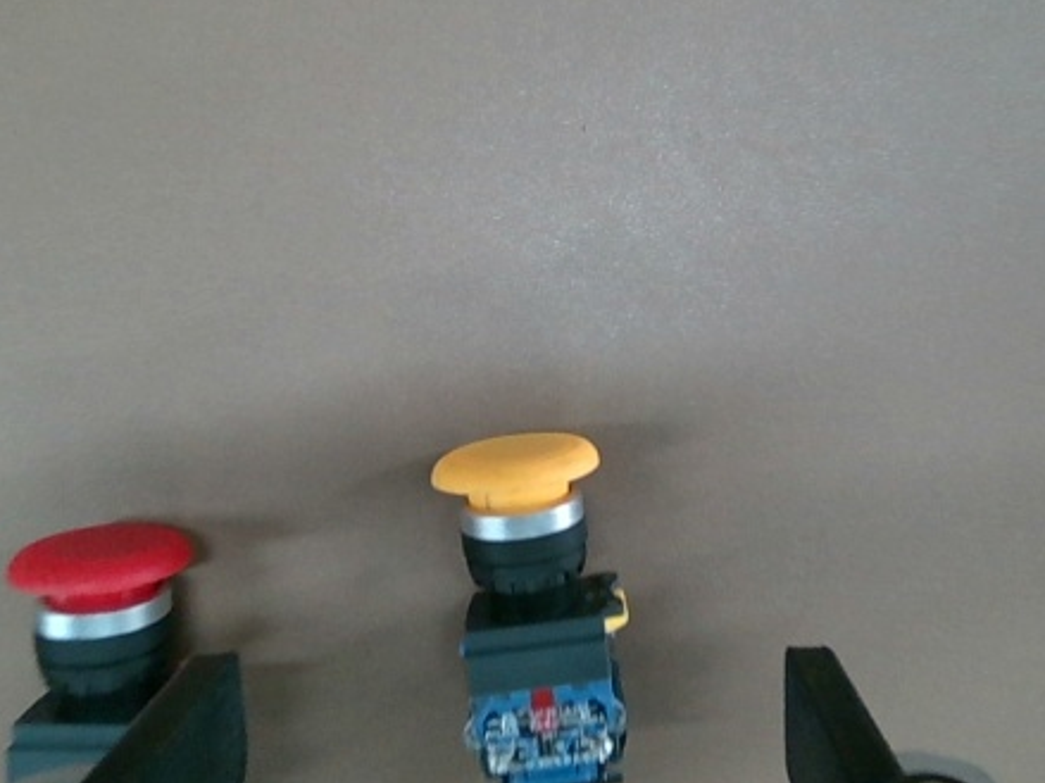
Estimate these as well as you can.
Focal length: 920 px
[request] If we want the red-capped button at 101,567 and the yellow button at 524,472 less likely to touch, which way should the red-capped button at 101,567 be nudged sideways in the picture, left or right?
[reply] Left
[request] Is the yellow button at 524,472's pixel column index in the image higher than the red-capped button at 101,567's?
[reply] Yes
